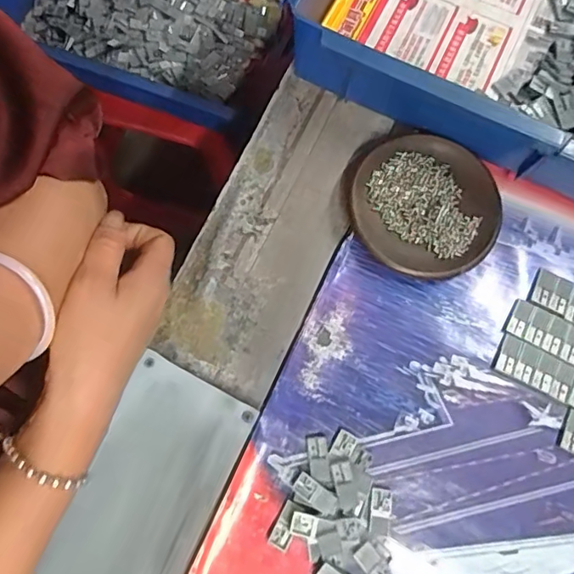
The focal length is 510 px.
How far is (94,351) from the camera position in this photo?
270 mm

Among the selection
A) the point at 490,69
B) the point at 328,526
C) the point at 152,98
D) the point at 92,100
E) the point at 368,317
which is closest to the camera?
the point at 92,100

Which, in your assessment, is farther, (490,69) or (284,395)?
(490,69)

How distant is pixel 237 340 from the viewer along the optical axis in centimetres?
37.5

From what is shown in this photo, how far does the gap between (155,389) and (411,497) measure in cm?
18.8

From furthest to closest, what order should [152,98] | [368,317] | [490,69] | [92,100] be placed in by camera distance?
[152,98]
[490,69]
[368,317]
[92,100]

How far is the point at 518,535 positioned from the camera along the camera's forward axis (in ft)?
1.18

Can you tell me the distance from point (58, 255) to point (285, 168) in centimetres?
20.1

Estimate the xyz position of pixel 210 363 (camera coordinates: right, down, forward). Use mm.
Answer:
(-56, 55, 371)

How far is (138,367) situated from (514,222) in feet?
1.00

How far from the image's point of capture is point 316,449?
1.171ft

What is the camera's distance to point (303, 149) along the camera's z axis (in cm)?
41.3

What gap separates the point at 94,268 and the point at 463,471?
0.28m

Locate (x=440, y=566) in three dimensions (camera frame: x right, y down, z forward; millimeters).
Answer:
(99, 181, 352)

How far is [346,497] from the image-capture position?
35.1 centimetres

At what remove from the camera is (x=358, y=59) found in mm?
345

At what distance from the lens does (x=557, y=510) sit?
1.191 feet

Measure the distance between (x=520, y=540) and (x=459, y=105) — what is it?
292mm

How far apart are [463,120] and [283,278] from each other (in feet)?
0.56

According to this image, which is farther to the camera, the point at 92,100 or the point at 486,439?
the point at 486,439

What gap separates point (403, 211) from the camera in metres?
0.40

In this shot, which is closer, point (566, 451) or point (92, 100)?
point (92, 100)

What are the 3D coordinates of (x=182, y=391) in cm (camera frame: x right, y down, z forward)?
(-7.4, 7.2, 35.7)
